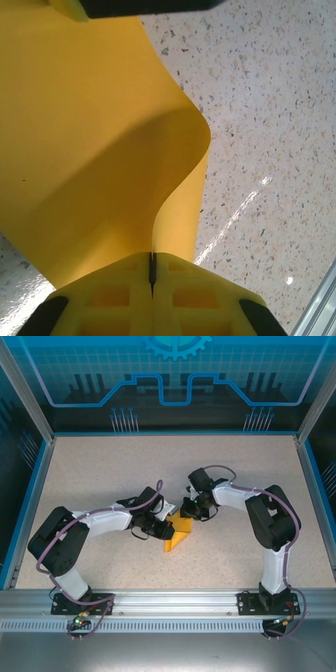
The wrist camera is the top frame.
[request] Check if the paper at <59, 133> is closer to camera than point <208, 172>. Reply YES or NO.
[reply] YES
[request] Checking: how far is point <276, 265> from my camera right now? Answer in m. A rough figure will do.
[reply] roughly 0.20 meters
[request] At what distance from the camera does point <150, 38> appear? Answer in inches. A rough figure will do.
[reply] roughly 5 inches
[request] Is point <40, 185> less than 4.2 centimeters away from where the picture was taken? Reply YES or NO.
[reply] NO
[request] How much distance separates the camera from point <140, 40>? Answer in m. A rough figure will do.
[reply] roughly 0.12 meters
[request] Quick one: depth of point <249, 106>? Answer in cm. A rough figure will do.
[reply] roughly 17 centimeters
